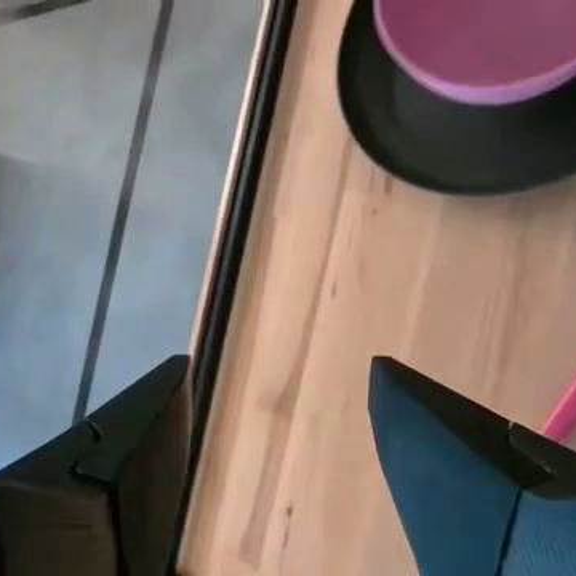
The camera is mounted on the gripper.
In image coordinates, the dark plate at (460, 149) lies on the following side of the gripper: right.
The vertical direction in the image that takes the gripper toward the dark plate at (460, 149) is up.
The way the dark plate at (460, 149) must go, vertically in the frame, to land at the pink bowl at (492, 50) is up.
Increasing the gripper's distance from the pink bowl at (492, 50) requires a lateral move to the left.
